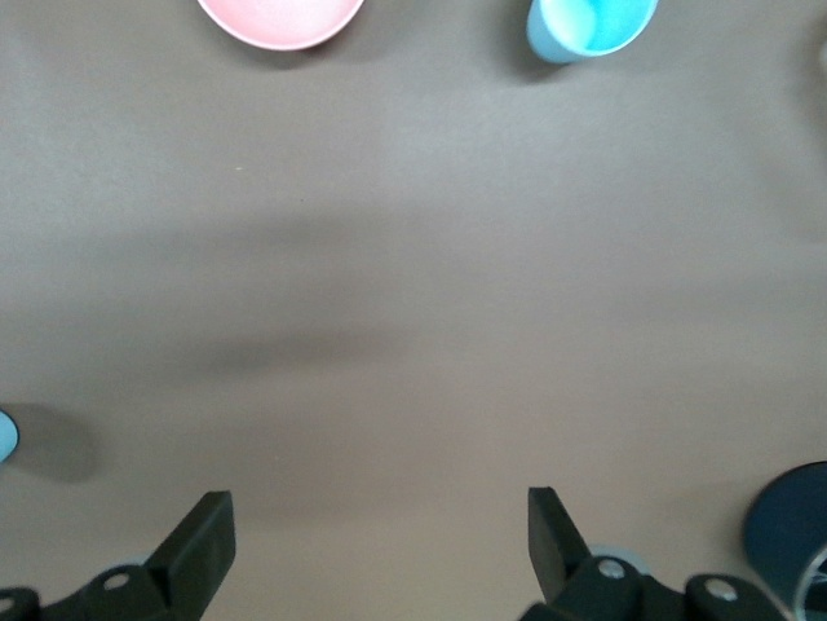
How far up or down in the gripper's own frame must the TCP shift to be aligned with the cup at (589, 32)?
Up: 0.248 meters
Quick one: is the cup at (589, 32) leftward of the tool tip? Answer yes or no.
No
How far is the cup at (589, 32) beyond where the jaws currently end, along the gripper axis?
~0.246 meters
